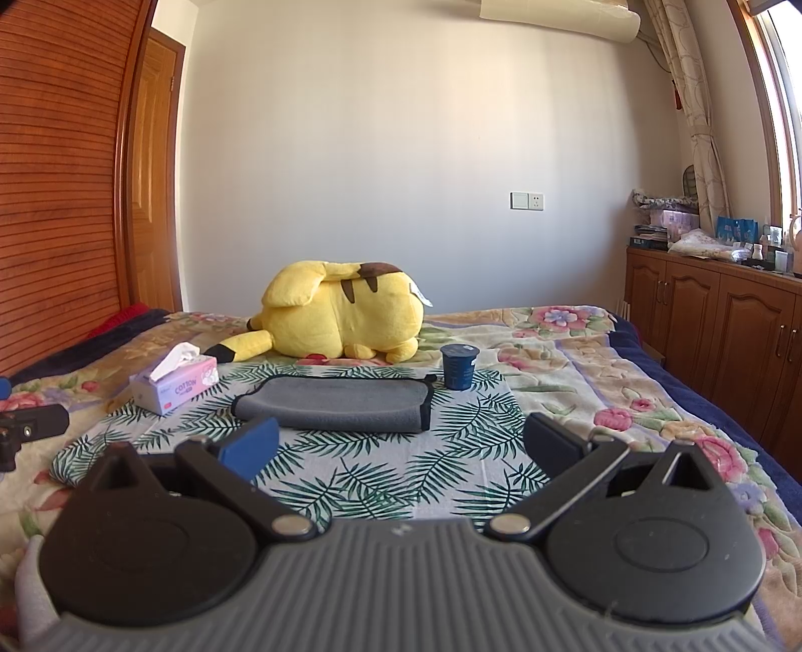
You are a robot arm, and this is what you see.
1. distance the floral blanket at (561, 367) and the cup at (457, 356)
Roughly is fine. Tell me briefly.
I get 291 millimetres.
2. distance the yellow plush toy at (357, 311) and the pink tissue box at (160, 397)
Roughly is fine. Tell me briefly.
About 458 millimetres.
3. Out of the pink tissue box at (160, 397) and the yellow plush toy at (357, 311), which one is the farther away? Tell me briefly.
It's the yellow plush toy.
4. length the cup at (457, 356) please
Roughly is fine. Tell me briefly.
Probably 79 millimetres.
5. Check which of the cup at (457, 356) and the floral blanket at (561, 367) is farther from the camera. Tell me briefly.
The more distant is the floral blanket.
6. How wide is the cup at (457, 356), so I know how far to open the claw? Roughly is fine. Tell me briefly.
Probably around 52 millimetres.
